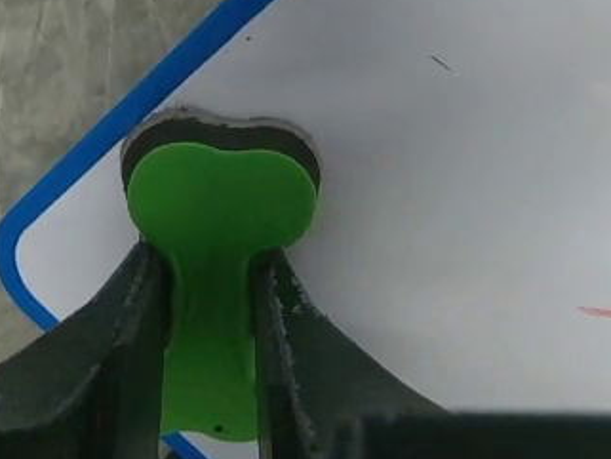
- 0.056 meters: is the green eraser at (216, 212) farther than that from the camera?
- Yes
